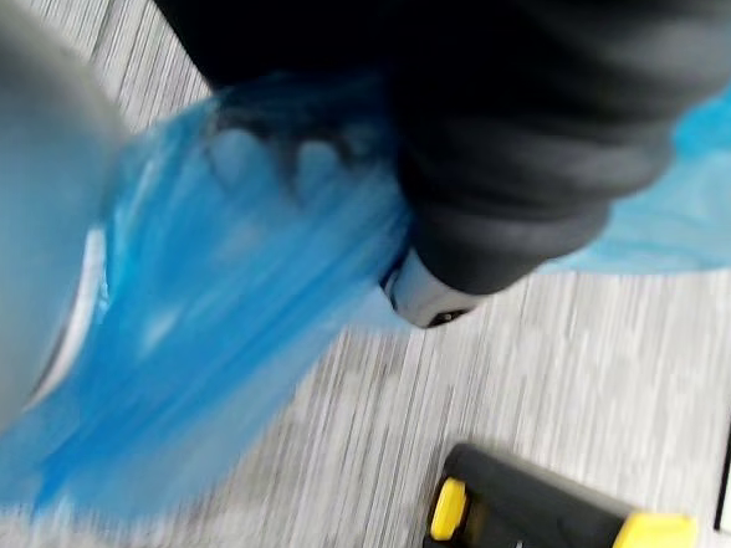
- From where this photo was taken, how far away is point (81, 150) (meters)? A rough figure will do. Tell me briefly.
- 0.11 m or so.
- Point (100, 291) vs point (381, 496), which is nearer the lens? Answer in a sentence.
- Pretty sure it's point (100, 291).
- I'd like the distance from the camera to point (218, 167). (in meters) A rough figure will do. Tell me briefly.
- 0.08 m from the camera.
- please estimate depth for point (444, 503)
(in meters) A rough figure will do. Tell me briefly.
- 0.81 m or so.
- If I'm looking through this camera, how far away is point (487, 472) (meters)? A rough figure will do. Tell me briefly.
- Roughly 0.80 m from the viewpoint.
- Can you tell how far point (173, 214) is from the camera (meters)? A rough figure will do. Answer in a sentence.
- It's 0.09 m away.
